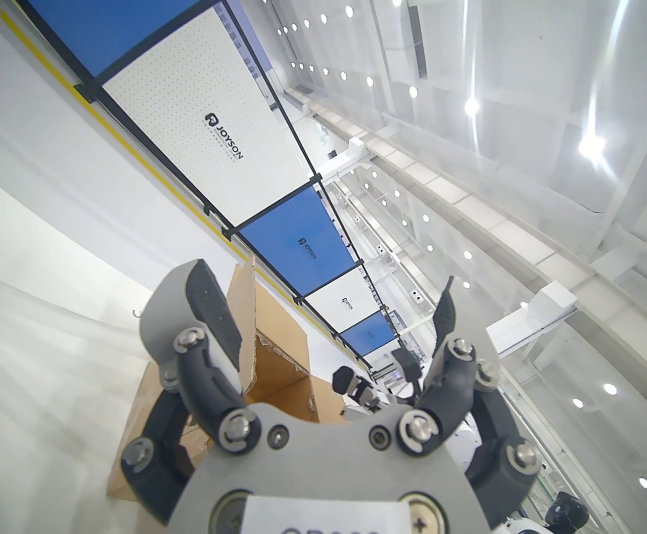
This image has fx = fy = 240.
Quick one: depth of the cardboard box located at (283,323)?
Answer:
0.59m
I need to know: is the surface at (469,395) nearer the camera than the surface at (567,283) is?
Answer:
yes
For this image, determine the depth of the lit ceiling located at (505,150).
Answer:
4.92m
Straight-line distance, the cardboard box located at (283,323) to the lit ceiling located at (505,150)?
Answer:
6.34m
Estimate the real-world distance between the surface at (567,283) and the surface at (92,156).
Answer:
6.91m
